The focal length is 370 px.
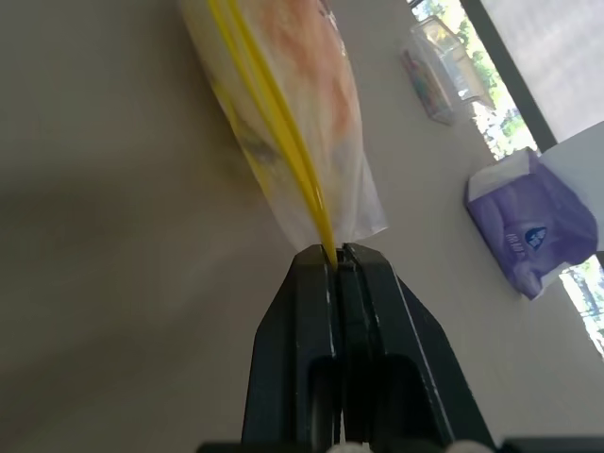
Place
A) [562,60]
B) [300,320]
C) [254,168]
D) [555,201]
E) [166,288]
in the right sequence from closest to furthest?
1. [300,320]
2. [166,288]
3. [254,168]
4. [555,201]
5. [562,60]

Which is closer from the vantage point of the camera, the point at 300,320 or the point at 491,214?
the point at 300,320

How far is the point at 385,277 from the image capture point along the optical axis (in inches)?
2.90

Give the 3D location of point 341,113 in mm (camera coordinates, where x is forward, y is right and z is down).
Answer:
(117, 14, -36)

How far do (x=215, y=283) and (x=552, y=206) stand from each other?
329 mm

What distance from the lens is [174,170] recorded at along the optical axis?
0.12 metres

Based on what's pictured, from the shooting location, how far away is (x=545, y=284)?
1.167ft

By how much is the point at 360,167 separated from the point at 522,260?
0.987ft

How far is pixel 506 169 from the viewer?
1.181ft

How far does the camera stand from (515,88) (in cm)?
69.9

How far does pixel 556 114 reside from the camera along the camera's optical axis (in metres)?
0.68

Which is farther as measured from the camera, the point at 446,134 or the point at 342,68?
the point at 446,134

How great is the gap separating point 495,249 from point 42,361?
36.8 cm

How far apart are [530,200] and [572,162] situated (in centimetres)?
6.4

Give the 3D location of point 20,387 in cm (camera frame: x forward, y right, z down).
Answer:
(7.5, -5.7, 3.3)

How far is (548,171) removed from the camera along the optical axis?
1.106 feet

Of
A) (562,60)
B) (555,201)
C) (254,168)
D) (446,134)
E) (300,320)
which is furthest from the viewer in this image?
(562,60)

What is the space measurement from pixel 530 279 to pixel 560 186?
0.297 ft

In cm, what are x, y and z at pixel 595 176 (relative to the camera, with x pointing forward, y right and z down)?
(33.5, 27.3, -4.6)

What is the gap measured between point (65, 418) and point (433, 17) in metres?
0.44

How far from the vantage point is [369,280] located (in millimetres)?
73

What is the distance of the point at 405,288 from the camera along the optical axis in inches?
2.85

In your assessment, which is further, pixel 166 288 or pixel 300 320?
pixel 166 288
